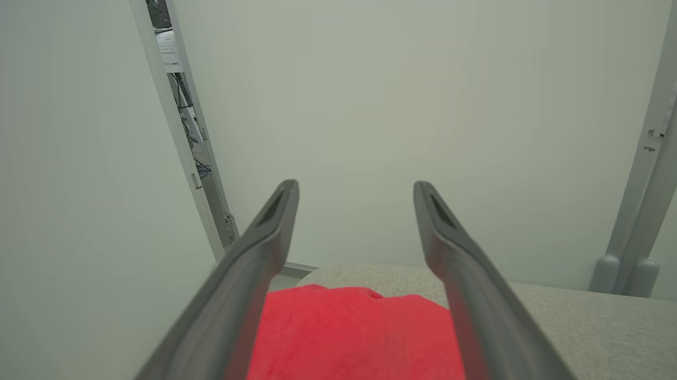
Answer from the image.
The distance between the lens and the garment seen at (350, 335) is eighteen centimetres.
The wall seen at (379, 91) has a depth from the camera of fifty-six centimetres.
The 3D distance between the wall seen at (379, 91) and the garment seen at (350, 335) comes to forty-nine centimetres.
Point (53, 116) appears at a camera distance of thirty-seven centimetres.
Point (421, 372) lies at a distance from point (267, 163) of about sixty-four centimetres.
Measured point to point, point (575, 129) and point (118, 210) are seventy-eight centimetres apart.
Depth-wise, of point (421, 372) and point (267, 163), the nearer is point (421, 372).
